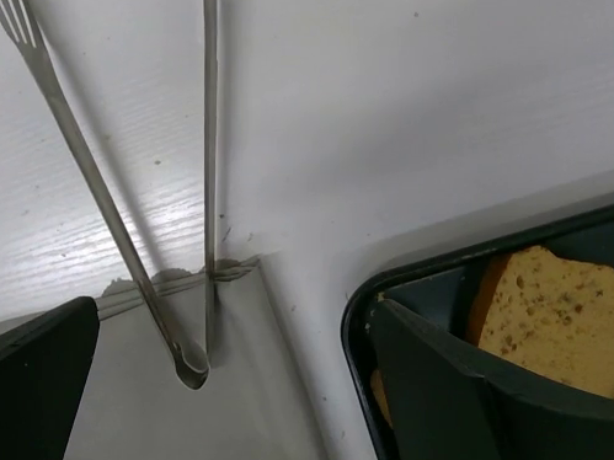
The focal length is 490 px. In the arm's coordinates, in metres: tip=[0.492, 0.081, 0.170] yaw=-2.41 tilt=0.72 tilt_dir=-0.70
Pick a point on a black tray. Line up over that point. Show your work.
Black tray: at (436, 288)
Spot straight below the gripper: (273, 241)
Error right in the image ≈ 0.098 m
Error up in the image ≈ -0.027 m
Image right, in the arm's axes = (cos(yaw), sin(yaw)) = (cos(-2.41), sin(-2.41)) = (-0.744, -0.668)
Image up, in the arm's axes = (-sin(yaw), cos(yaw)) = (0.668, -0.744)
Move = error right × image right + error up × image up = 0.098 × (-0.744, -0.668) + (-0.027) × (0.668, -0.744) = (-0.091, -0.045) m
Goal = tip + move = (0.492, 0.081) + (-0.091, -0.045) = (0.401, 0.036) m
Length of the move = √((-0.091)² + (-0.045)²) = 0.102 m
Lined up already (within 0.02 m)? 0.102 ≥ 0.02, so no
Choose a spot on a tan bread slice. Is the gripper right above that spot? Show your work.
Tan bread slice: at (549, 314)
Spot straight below the gripper: (273, 241)
Error right in the image ≈ 0.156 m
Error up in the image ≈ -0.035 m
Image right, in the arm's axes = (cos(yaw), sin(yaw)) = (cos(-2.41), sin(-2.41)) = (-0.744, -0.668)
Image up, in the arm's axes = (-sin(yaw), cos(yaw)) = (0.668, -0.744)
Move = error right × image right + error up × image up = 0.156 × (-0.744, -0.668) + (-0.035) × (0.668, -0.744) = (-0.139, -0.078) m
Goal = tip + move = (0.492, 0.081) + (-0.139, -0.078) = (0.353, 0.003) m
Length of the move = √((-0.139)² + (-0.078)²) = 0.159 m
Lined up (within 0.02 m)? 0.159 ≥ 0.02, so no
